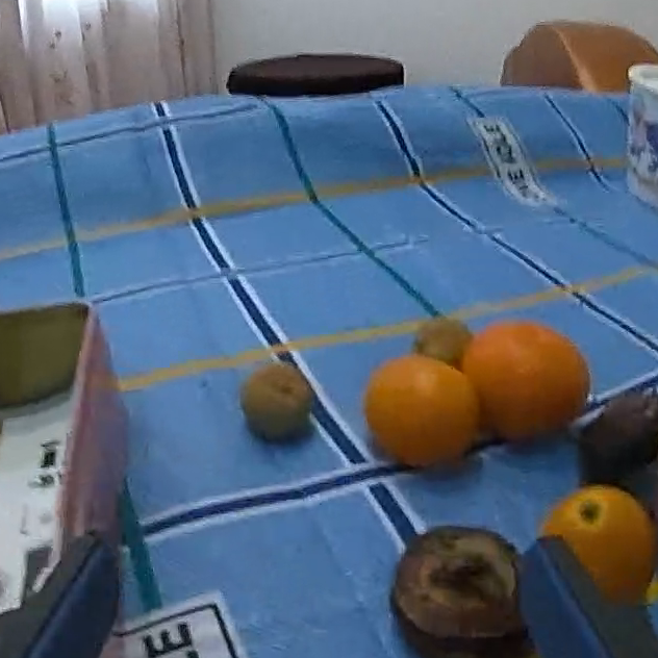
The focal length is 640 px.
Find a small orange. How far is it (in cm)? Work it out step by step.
Pixel: (420, 403)
Edge pixels: (408, 355), (435, 464)
Apparent span = sqrt((435 - 408)**2 + (464 - 355)**2) = 112 px
Actual span ~ 3.6 cm
Distance from the camera = focal length * actual span / apparent span = 640 * 3.6 / 112 = 20.6 cm
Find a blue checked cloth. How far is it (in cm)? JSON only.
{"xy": [223, 229], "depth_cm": 36.7}
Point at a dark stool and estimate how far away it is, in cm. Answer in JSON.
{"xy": [304, 74], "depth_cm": 188.4}
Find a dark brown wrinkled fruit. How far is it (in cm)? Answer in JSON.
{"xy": [454, 601], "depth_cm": 14.4}
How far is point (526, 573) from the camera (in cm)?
10.7
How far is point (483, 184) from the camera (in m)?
0.42
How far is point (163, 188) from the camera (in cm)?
37.9
